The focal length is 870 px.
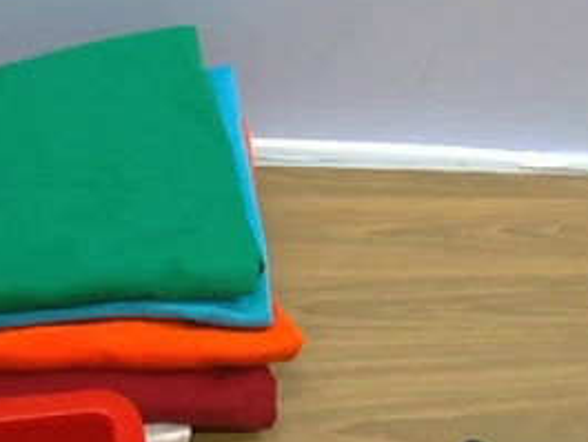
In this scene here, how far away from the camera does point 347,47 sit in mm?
635

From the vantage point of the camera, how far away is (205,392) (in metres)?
0.444

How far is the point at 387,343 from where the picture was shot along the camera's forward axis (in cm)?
53.6

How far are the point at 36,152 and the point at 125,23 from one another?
0.503ft

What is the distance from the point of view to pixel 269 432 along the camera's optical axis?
47.1 centimetres

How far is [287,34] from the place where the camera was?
621mm

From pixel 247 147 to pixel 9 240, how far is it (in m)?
0.182

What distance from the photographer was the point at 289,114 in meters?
0.664

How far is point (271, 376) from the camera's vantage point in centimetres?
46.5

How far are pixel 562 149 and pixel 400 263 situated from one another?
0.684 feet

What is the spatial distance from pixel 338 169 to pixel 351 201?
0.035 meters

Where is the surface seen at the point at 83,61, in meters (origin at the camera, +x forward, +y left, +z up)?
(0.537, 0.128, 0.095)

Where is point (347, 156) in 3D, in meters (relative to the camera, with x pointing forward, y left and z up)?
(0.671, -0.039, 0.046)

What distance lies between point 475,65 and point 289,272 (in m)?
0.217

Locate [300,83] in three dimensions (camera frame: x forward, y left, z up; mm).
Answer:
(648, -4, 97)

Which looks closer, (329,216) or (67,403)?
(67,403)

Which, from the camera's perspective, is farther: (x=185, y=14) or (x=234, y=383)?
(x=185, y=14)

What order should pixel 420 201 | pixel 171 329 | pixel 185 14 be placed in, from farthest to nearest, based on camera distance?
1. pixel 420 201
2. pixel 185 14
3. pixel 171 329

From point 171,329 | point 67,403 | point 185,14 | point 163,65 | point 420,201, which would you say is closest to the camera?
point 67,403

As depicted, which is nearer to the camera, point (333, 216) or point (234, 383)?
point (234, 383)

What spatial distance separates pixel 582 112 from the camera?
70.4 cm

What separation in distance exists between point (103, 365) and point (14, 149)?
0.437 ft

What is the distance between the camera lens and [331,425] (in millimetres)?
481
